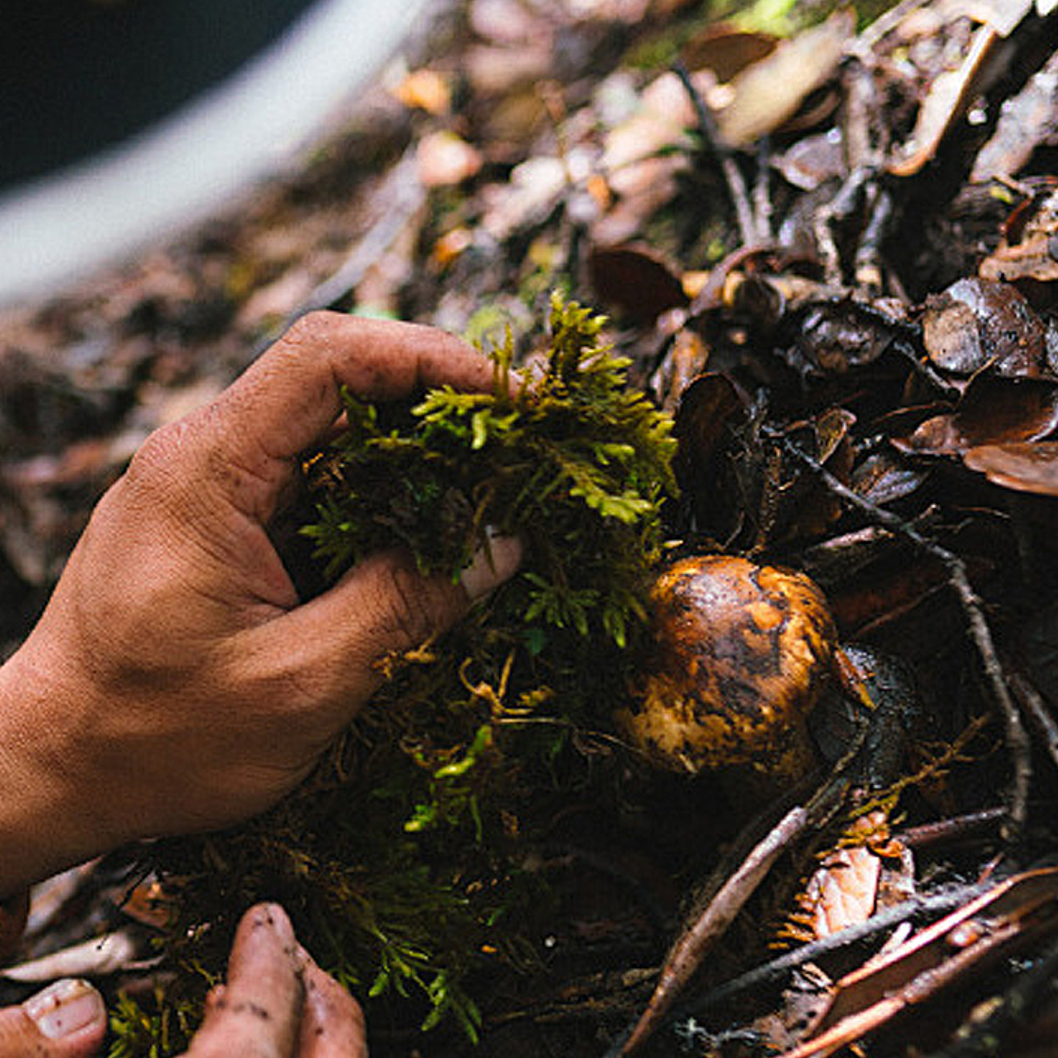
Planning a pinch grasp on the matsutake mushroom at <730, 667>: how wide is it? No need to be exact.
=> About 0.05 m across.
What is the depth value of the thin branch at <974, 628>? No need to be exact.
=> Somewhere near 0.33 m.
camera to the fallen leaf at <1051, 469> distance pls
No need to be exact.
=> Maybe 0.32 m.
